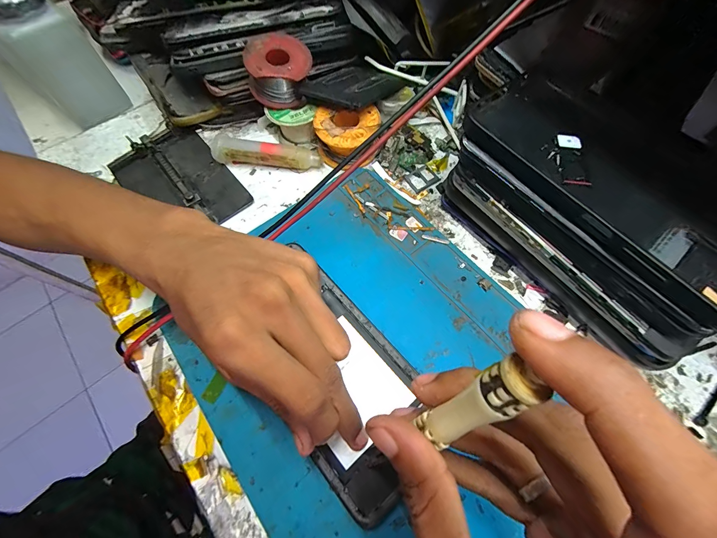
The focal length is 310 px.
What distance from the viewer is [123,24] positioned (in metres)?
0.297

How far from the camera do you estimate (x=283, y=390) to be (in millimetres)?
123

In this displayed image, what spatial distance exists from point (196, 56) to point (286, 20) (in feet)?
0.271

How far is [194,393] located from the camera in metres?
0.193

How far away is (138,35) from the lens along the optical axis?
0.307m

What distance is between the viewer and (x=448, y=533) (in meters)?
0.094

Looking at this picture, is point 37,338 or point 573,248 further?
point 37,338

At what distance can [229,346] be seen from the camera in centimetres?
12.0

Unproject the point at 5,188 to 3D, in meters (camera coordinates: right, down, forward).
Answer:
(-0.233, -0.053, 0.206)

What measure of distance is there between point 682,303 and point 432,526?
0.499ft

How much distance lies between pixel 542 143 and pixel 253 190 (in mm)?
213

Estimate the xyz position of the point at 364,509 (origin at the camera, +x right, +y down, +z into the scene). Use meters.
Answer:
(0.003, 0.123, 0.160)

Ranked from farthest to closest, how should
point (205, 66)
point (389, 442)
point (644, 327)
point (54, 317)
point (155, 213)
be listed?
1. point (54, 317)
2. point (205, 66)
3. point (155, 213)
4. point (644, 327)
5. point (389, 442)

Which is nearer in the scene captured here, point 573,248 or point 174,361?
point 573,248

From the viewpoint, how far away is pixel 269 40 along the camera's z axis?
254mm

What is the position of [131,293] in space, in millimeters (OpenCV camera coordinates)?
(-163, 17, 225)

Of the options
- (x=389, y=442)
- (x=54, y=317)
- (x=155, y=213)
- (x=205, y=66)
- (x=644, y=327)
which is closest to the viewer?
(x=389, y=442)

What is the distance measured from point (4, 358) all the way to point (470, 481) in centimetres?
190.0

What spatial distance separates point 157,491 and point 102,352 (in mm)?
1290

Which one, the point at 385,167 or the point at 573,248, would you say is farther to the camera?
the point at 385,167

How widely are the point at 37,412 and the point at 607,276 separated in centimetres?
192.6

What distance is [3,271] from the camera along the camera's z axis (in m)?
1.269

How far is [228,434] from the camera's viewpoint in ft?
0.598
